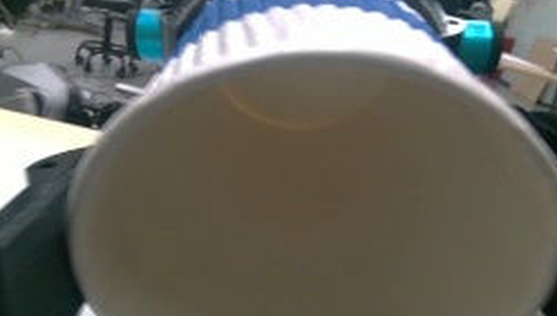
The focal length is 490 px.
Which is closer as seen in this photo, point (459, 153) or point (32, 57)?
point (459, 153)

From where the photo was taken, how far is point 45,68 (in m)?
1.900

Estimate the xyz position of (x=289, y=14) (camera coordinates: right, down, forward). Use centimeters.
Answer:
(0.2, -2.3, 7.8)

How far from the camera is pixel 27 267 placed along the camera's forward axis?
7.0cm

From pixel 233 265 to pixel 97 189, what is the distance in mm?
31

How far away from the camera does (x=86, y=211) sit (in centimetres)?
7.8

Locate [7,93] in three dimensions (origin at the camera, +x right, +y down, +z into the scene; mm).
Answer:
(-1018, -244, 1779)

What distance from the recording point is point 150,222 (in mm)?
87

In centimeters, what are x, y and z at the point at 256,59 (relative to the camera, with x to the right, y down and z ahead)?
(-0.3, -1.3, 6.5)

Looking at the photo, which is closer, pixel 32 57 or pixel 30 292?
pixel 30 292

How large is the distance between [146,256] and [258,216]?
0.022 metres

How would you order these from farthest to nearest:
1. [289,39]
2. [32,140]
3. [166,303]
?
[32,140] → [166,303] → [289,39]

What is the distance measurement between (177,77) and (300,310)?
5.3cm

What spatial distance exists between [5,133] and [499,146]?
526mm

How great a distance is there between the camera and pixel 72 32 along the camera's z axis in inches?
138.64

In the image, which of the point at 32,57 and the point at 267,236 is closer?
the point at 267,236

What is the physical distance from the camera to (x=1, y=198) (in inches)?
14.90

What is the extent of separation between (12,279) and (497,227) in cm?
7.7

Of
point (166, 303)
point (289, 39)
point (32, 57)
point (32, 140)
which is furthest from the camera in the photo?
point (32, 57)

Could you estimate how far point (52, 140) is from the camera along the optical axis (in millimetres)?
505

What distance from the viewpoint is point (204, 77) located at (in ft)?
0.215

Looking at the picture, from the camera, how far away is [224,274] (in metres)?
0.094
